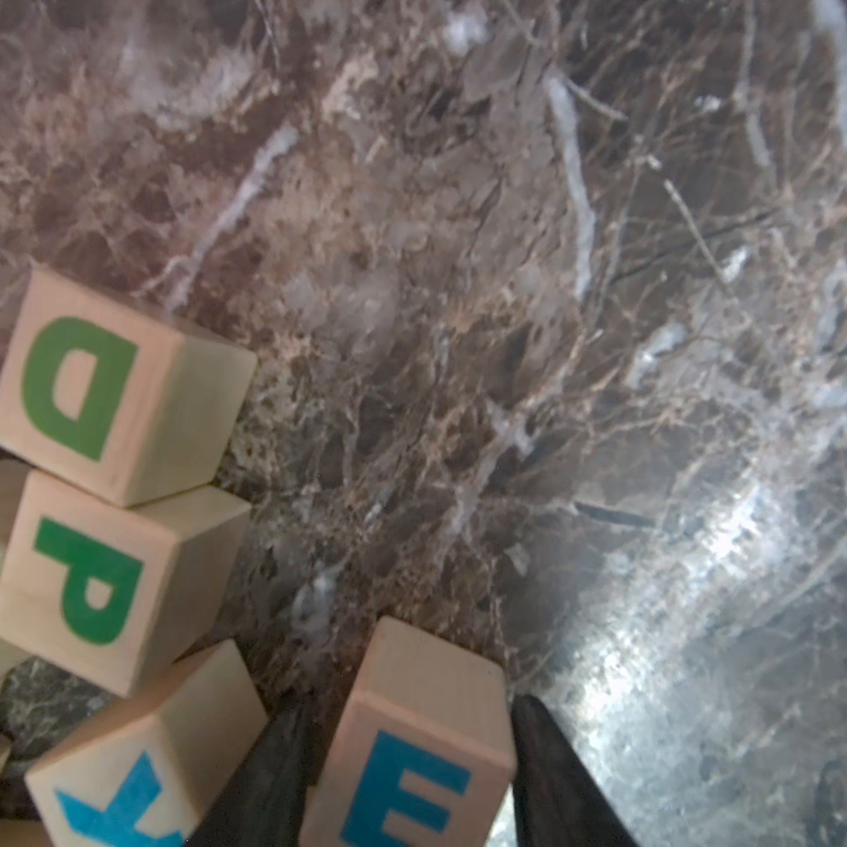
1. Which side of the green letter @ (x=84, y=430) needs a block so the light-wood letter block @ (x=418, y=771) can't slide sideways into it, right or left, from the camera's view?
right
2. If a tool sweeps the light-wood letter block @ (x=418, y=771) rightward in the camera image, does the light-wood letter block @ (x=418, y=771) get closer to the green letter?
no
3. Treated as a south-up map, would the light-wood letter block @ (x=418, y=771) lie to the north of the green letter?
yes
